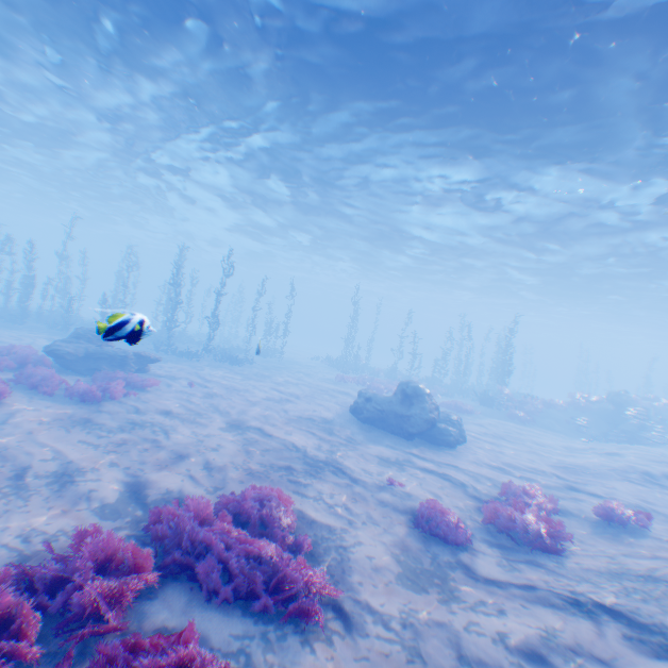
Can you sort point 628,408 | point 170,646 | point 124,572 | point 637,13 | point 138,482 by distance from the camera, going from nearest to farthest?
point 170,646, point 124,572, point 138,482, point 637,13, point 628,408

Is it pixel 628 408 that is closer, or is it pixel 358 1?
pixel 358 1

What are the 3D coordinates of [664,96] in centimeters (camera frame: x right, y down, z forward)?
(992, -715, 1027)

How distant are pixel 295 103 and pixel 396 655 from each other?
16847 mm

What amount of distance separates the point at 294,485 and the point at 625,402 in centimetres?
2724

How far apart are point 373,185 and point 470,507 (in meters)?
17.5

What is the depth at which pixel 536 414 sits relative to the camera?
974 inches

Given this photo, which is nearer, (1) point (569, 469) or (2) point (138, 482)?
(2) point (138, 482)

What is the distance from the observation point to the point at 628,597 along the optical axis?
538cm

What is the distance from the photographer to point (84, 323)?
1066 inches

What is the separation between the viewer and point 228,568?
15.8ft

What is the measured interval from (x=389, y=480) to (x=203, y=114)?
17767 millimetres

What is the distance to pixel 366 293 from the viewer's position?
71.3 metres

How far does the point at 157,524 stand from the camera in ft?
17.3

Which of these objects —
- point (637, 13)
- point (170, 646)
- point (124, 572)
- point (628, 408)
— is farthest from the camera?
point (628, 408)

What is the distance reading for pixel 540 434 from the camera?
20.2 metres

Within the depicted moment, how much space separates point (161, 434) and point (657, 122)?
60.8 feet

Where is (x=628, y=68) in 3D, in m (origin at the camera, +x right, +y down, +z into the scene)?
(8.27, -7.47, 9.61)

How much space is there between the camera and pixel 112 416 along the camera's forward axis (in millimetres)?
10215

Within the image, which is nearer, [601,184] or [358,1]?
[358,1]

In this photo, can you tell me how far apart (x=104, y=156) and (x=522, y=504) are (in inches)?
1225

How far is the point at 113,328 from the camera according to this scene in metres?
3.42

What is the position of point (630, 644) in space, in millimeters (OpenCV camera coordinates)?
(3799, 3977, 4406)
